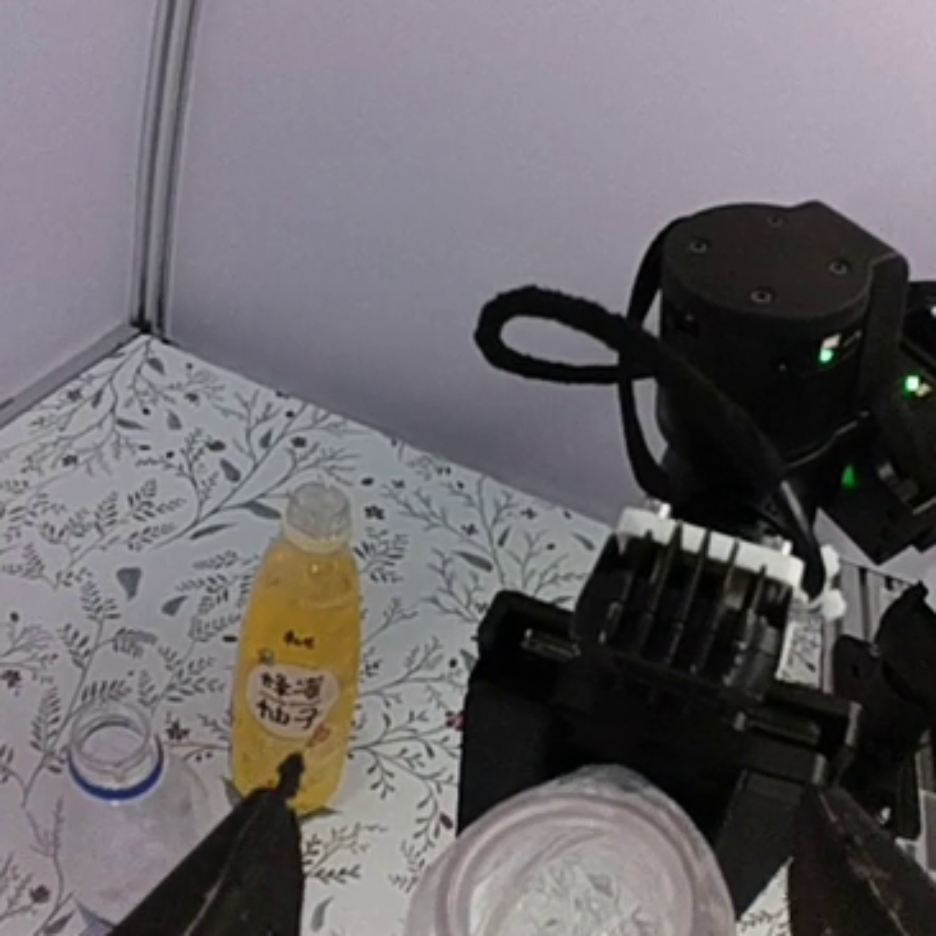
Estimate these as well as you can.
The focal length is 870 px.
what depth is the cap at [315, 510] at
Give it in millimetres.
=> Approximately 366 millimetres.
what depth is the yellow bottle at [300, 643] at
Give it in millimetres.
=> Approximately 377 millimetres.
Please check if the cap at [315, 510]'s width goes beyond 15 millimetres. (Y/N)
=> Y.
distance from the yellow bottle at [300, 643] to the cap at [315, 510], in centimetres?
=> Around 6.6 centimetres.
